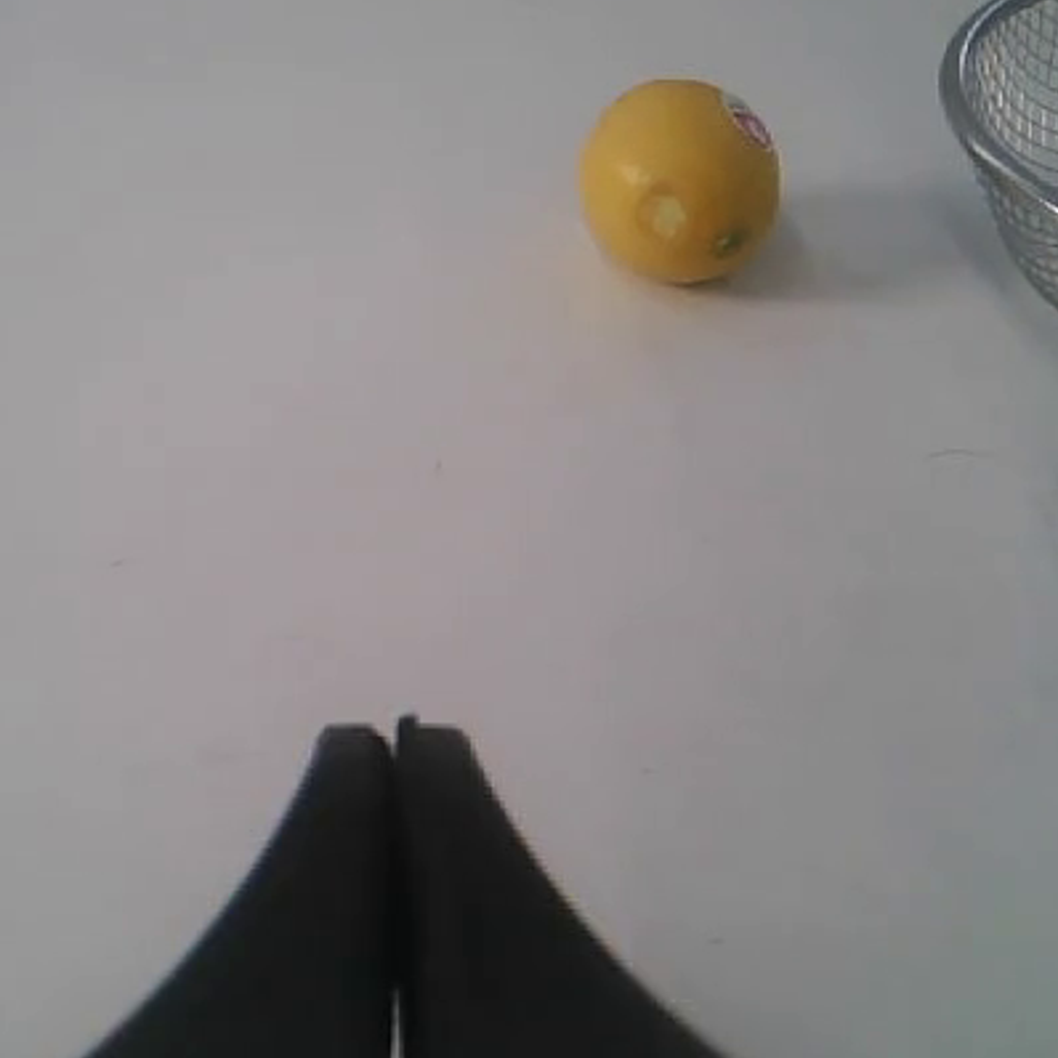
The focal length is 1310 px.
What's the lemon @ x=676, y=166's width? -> 2.2 in.
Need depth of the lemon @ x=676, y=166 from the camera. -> 14.4 in.
